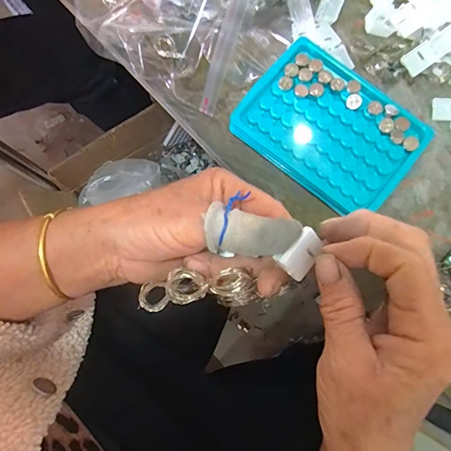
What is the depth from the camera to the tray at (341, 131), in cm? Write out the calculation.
Edge pixels: (260, 77), (400, 182)
Real size across the view: about 14.1 cm
Size in the image = sqrt((400 - 260)^2 + (182 - 77)^2) = 175 px
Focal length: about 390 px
Depth = focal length * real size / size in the image = 390 * 14.1 / 175 = 31.4 cm
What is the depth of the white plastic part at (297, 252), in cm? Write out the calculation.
Edge pixels: (284, 271), (319, 237)
Real size across the view: about 2.8 cm
Size in the image = sqrt((319 - 284)^2 + (271 - 237)^2) = 49 px
Depth = focal length * real size / size in the image = 390 * 2.8 / 49 = 22.3 cm
